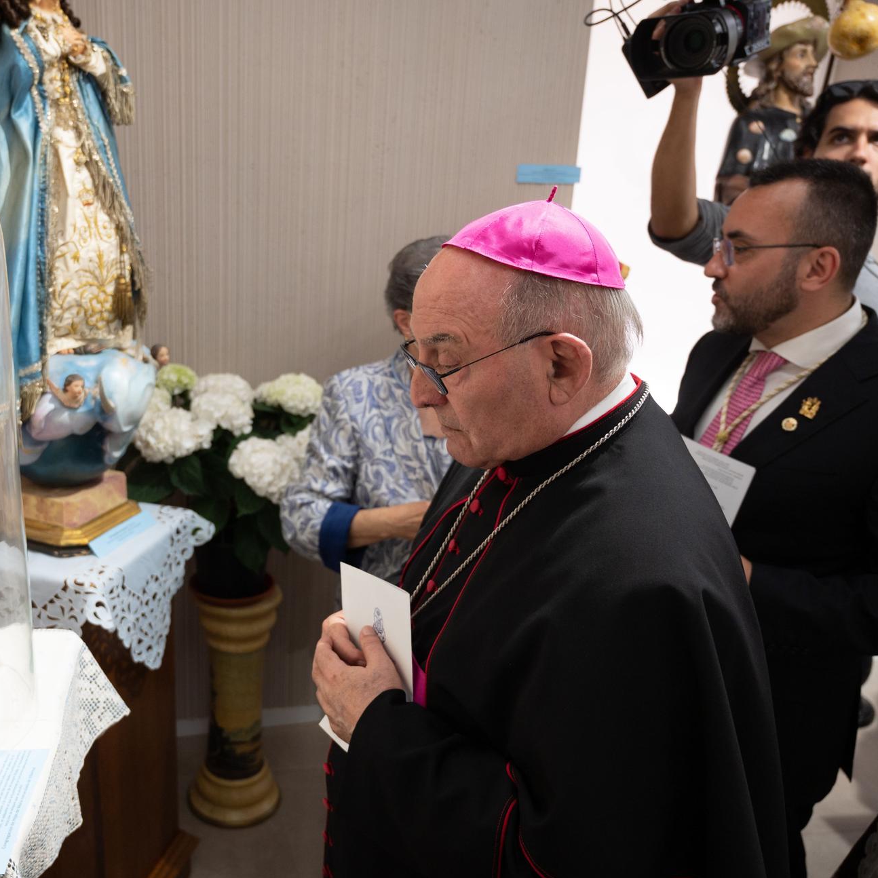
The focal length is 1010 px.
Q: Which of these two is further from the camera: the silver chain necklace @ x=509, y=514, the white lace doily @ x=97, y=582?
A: the white lace doily
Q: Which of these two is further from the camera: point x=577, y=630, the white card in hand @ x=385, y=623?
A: the white card in hand @ x=385, y=623
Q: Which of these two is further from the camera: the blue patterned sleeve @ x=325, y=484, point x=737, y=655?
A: the blue patterned sleeve @ x=325, y=484
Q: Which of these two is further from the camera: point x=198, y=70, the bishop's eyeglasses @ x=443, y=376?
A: point x=198, y=70
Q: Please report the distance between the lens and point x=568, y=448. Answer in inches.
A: ~36.3 inches
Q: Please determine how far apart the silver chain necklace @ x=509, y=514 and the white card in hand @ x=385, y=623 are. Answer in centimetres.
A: ~16.0 centimetres
